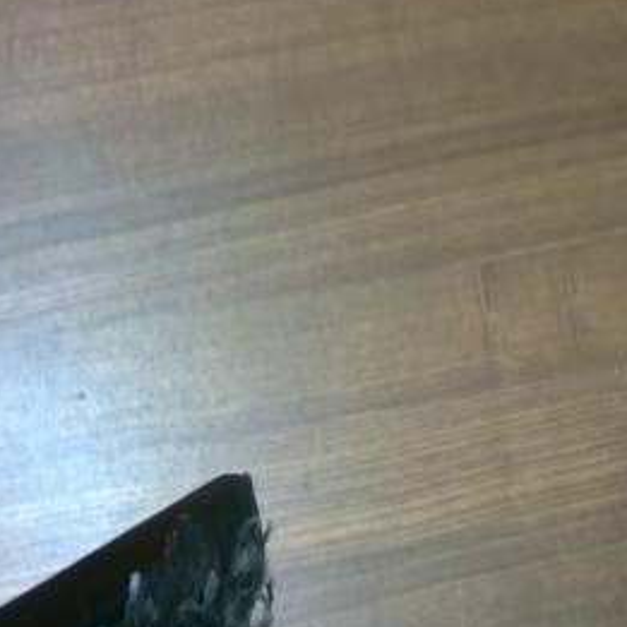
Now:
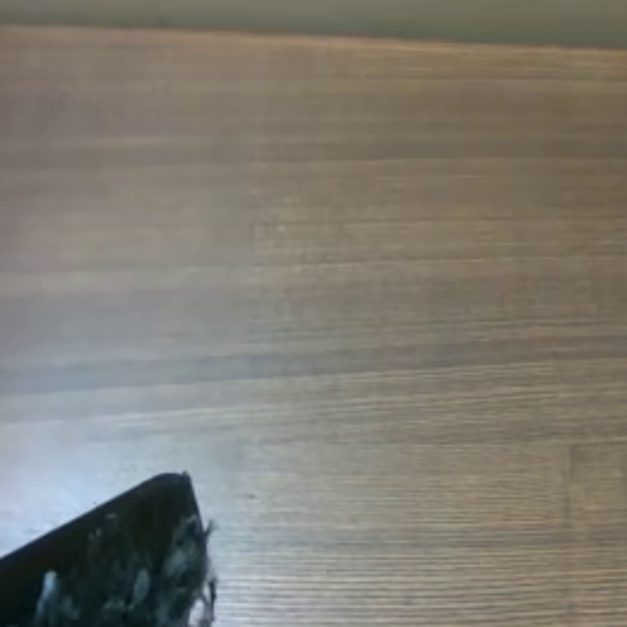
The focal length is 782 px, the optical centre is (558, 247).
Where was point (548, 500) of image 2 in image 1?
[464, 337]
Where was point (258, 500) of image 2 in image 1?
[94, 399]
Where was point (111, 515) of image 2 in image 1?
on the gripper
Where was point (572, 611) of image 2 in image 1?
[511, 461]
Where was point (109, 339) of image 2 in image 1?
out of view
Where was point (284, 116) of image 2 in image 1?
out of view
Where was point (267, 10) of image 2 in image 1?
out of view
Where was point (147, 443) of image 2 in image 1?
out of view
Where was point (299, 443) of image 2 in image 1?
[132, 319]
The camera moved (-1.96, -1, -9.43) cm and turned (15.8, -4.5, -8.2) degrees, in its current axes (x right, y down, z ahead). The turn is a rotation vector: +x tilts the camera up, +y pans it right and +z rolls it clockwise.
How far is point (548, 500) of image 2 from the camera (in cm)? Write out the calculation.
In image 1: (464, 337)
Lens distortion: small
Without the rotation = (464, 337) rotated by (-15.8, 4.5, 8.2) degrees = (493, 555)
Parallax in x = 493 - 548 = -55 px
Pixels from centre = 493 - 558 = -65 px
Depth = (focal length * move right - pixels from centre * move ahead) / parallax = (782 * (-1.96) - (-65) * (-9.43)) / (-55) = (-1532.72 - 612.95) / (-55) = -2145.67 / (-55) = 39.0 cm
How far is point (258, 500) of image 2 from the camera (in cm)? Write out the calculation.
In image 1: (94, 399)
Lens distortion: small
Without the rotation = (94, 399) rotated by (-15.8, 4.5, 8.2) degrees = (106, 559)
Parallax in x = 106 - 258 = -152 px
Pixels from centre = 106 - 558 = -452 px
Depth = (focal length * move right - pixels from centre * move ahead) / parallax = (782 * (-1.96) - (-452) * (-9.43)) / (-152) = (-1532.72 - 4262.36) / (-152) = -5795.08 / (-152) = 38.1 cm
